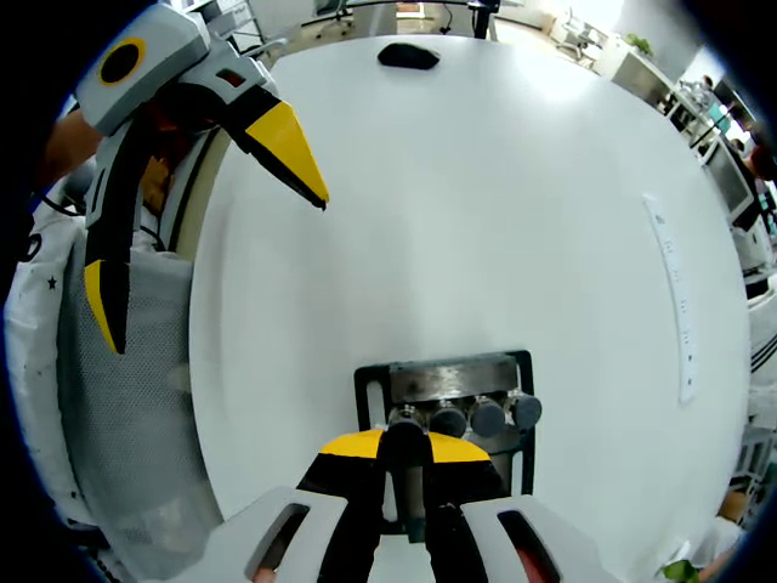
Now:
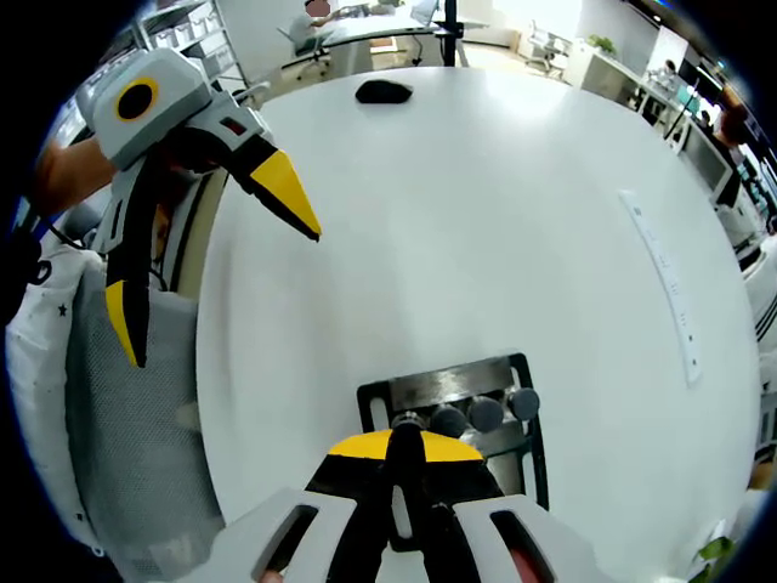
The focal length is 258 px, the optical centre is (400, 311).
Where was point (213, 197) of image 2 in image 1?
[218, 153]
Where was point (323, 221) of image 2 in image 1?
[331, 188]
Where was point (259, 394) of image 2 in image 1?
[252, 368]
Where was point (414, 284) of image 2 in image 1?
[424, 266]
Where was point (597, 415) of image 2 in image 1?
[591, 422]
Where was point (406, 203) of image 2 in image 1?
[422, 176]
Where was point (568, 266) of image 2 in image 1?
[584, 265]
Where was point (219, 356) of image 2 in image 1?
[212, 326]
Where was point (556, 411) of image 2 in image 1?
[552, 412]
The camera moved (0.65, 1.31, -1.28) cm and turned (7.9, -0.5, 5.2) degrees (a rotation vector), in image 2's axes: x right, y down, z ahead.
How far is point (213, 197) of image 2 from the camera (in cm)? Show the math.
Match in image 1: (218, 153)
Lens distortion: too large to triangulate
Estimated depth ≈ 128.4 cm
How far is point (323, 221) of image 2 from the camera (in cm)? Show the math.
Match in image 1: (331, 188)
Lens distortion: too large to triangulate
Estimated depth ≈ 24.8 cm
